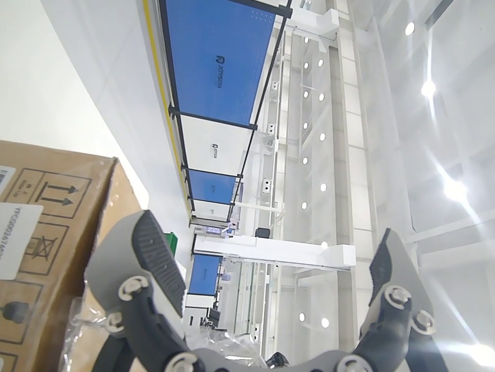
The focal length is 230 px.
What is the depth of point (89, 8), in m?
1.151
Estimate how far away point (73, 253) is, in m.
0.131
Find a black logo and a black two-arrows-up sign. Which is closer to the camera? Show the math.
Black logo: pixel (220, 59), depth ≈ 227.5 cm
Black two-arrows-up sign: pixel (64, 201), depth ≈ 14.1 cm
Depths: 14.1 < 227.5
Closer: black two-arrows-up sign
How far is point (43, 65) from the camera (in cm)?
25.9
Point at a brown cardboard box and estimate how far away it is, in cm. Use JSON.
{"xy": [23, 312], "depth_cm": 11.3}
